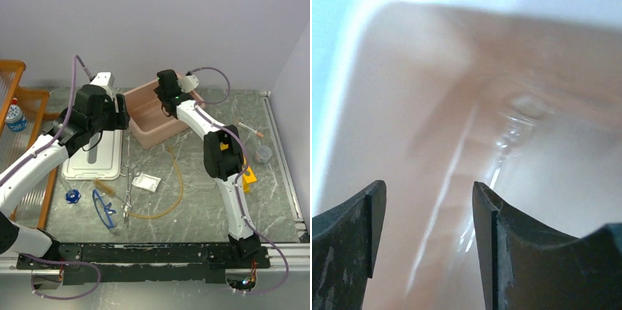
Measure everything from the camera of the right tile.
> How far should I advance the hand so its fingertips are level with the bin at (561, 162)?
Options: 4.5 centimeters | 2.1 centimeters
4.5 centimeters
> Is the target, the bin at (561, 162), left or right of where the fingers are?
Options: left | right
right
